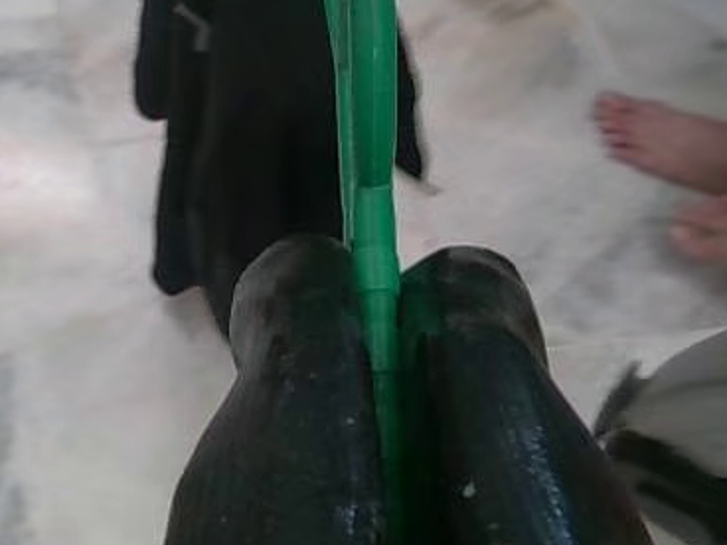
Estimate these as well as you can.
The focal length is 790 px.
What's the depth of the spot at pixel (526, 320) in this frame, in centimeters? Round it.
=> 8 centimeters
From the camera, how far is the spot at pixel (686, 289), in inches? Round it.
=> 35 inches
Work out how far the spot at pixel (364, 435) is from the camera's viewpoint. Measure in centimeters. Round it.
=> 6 centimeters
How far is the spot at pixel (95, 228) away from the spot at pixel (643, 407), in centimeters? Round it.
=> 59 centimeters
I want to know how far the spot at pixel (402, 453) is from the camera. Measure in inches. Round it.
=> 3 inches
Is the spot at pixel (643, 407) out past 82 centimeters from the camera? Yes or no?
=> No
